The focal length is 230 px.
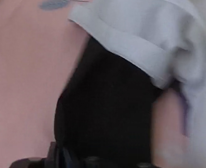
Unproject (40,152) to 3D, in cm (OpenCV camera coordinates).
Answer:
(-4.5, 5.0, 16.2)

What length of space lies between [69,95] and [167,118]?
0.082 metres

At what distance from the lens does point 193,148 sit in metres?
0.175

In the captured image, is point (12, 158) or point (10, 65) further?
point (10, 65)

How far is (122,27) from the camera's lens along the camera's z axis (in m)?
0.214

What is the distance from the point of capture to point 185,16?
21.5cm

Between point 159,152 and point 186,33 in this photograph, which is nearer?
point 159,152

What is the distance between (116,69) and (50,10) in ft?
0.441

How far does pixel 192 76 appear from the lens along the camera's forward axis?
204mm

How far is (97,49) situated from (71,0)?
0.396 feet

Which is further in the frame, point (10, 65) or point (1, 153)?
point (10, 65)

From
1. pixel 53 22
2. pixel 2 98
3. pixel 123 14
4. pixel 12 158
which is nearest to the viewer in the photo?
pixel 12 158

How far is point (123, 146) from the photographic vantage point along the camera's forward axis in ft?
0.530

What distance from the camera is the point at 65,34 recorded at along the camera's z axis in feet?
0.806

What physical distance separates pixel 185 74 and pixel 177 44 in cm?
2.9

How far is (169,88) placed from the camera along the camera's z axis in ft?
0.686

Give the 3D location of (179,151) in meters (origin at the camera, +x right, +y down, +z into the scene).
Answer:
(0.062, 0.052, 0.172)

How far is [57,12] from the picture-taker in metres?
0.273

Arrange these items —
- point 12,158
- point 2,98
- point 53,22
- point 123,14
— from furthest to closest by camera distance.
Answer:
point 53,22, point 123,14, point 2,98, point 12,158

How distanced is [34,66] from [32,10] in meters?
0.100

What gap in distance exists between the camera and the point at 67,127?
162 millimetres

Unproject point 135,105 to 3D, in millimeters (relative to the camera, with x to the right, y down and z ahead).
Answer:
(26, 16, 183)

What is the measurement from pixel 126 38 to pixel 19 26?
0.130m
